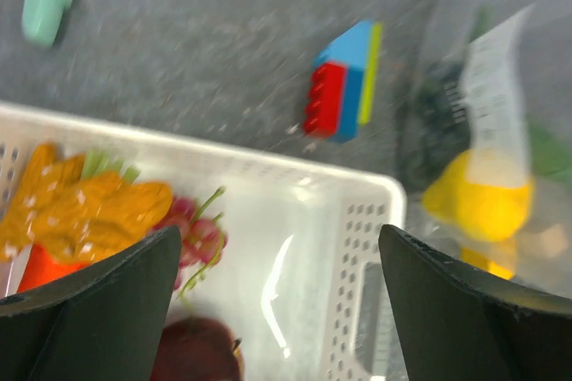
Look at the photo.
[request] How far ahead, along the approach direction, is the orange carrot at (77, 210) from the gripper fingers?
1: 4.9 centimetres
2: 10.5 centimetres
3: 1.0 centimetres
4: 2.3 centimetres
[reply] 1
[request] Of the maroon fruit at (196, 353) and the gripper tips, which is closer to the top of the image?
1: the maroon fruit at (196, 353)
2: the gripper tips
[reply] 2
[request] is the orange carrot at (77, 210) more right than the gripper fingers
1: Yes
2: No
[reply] 2
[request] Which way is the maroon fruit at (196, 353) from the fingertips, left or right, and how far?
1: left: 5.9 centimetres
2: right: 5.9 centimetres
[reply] 1
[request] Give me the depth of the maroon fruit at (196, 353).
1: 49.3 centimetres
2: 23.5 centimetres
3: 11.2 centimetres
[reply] 2
